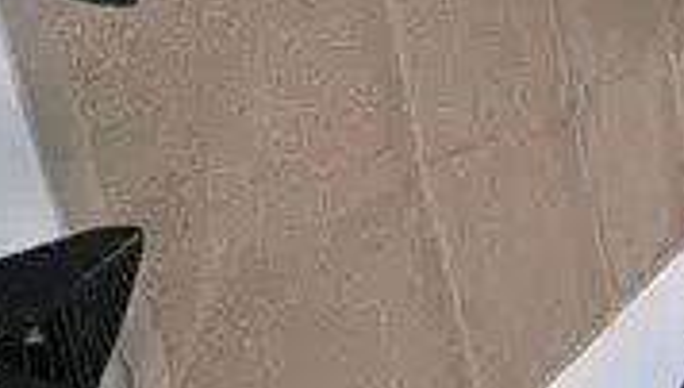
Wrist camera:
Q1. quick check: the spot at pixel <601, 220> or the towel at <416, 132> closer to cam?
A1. the towel at <416, 132>

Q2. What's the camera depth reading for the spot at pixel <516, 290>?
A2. ~0.530m

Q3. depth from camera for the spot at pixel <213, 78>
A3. ~0.366m

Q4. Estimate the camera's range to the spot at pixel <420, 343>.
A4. ~0.462m

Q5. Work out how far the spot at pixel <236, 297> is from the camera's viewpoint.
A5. ~0.374m

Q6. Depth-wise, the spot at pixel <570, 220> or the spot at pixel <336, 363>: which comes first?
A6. the spot at pixel <336, 363>

